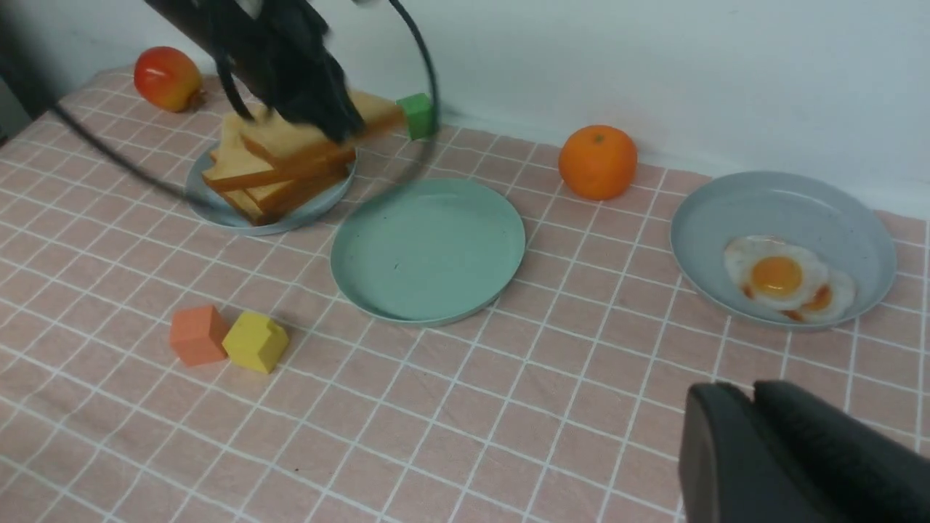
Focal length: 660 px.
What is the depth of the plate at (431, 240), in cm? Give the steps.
Real size ≈ 18.7 cm
Edge pixels: (339, 287), (520, 218)
Size in pixels = √((520 - 339)² + (287 - 218)²) = 194 px
Distance = focal length × real size / size in pixels = 660 × 18.7 / 194 = 63.6 cm
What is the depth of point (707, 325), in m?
0.561
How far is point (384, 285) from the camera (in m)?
0.621
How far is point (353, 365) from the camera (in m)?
0.569
